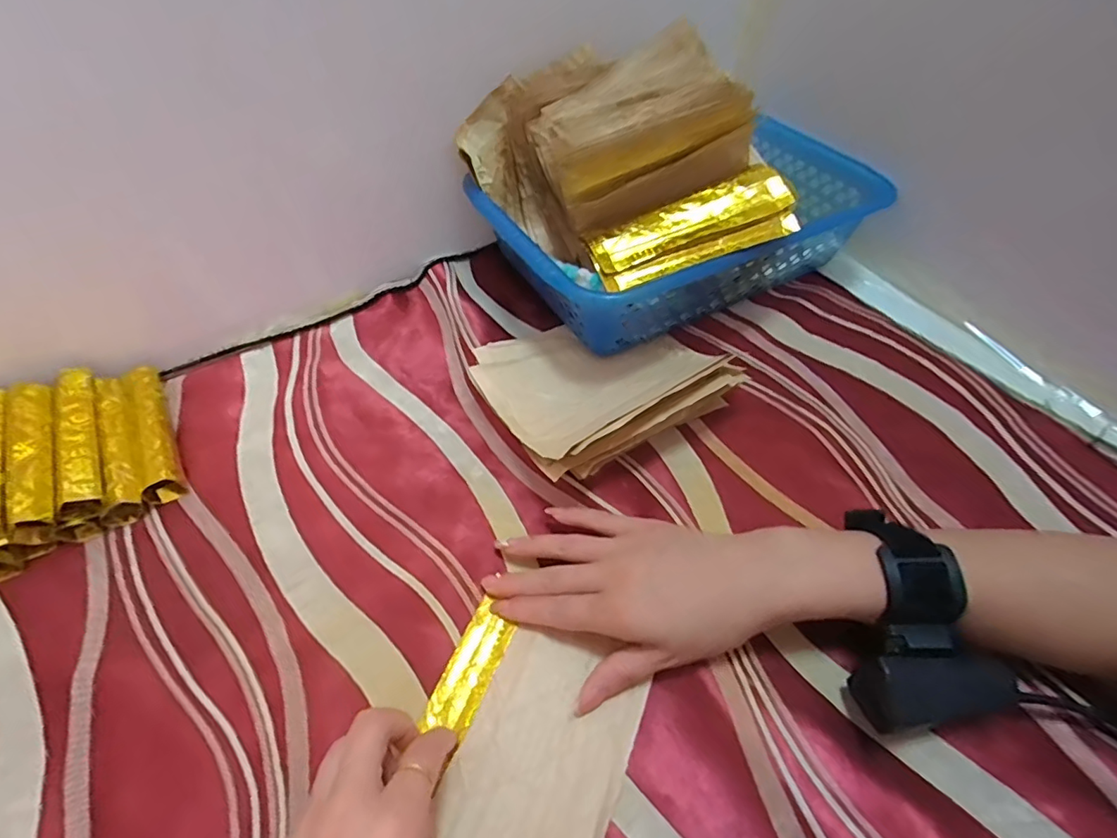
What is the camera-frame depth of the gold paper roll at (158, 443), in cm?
42.0
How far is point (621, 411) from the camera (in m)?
0.386
